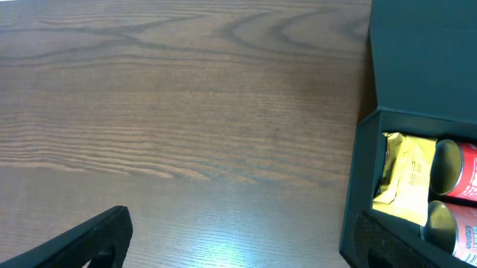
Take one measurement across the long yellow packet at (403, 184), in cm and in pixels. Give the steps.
True span ≈ 10.3 cm
Edge pixels: (398, 216), (412, 136)
Span in pixels = √((412 − 398)² + (216 − 136)²) = 81 px
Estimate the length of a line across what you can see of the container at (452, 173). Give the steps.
True span ≈ 6.1 cm
Edge pixels: (452, 196), (462, 143)
Span in pixels = √((462 − 452)² + (196 − 143)²) = 54 px
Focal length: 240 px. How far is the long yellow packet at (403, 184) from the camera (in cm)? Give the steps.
Distance from the camera = focal length × true span / span in pixels = 240 × 10.3 / 81 = 30.5 cm
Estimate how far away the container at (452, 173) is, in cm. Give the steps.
Distance from the camera = focal length × true span / span in pixels = 240 × 6.1 / 54 = 27.1 cm
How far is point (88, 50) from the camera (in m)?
0.460
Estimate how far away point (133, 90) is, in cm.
42.6
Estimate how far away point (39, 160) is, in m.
0.432
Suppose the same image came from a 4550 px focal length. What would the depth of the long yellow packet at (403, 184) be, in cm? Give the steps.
Distance from the camera = focal length × true span / span in pixels = 4550 × 10.3 / 81 = 578.6 cm
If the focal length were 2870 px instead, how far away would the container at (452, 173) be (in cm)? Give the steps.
Distance from the camera = focal length × true span / span in pixels = 2870 × 6.1 / 54 = 324.2 cm
